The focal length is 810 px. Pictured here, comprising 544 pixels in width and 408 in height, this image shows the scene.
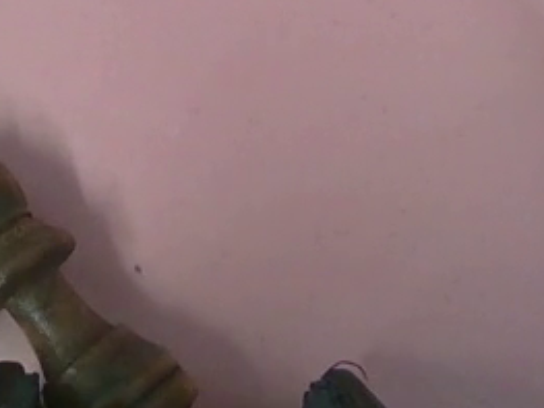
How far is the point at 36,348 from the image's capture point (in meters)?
0.093

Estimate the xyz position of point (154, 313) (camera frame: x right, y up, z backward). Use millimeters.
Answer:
(-15, -14, -102)

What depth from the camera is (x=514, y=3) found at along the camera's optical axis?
0.354 feet

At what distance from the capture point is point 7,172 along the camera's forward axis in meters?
0.094

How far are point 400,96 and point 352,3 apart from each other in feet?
0.045

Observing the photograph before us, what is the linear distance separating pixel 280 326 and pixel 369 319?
0.011 m

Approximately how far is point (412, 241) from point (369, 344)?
0.014 meters

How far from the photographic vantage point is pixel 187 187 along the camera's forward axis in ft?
0.340

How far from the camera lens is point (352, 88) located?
0.106 m

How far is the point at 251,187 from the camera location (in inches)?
4.10

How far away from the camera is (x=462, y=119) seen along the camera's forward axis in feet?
0.350

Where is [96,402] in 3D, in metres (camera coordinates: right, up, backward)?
(-0.019, -0.022, -0.089)

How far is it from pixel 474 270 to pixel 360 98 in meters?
0.026

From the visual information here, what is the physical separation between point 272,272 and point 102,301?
0.022 metres

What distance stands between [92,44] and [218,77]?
1.7 cm

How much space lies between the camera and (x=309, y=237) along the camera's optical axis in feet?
0.343

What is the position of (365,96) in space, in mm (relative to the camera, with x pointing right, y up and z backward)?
(12, 14, -106)

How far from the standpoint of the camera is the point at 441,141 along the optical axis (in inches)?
4.19
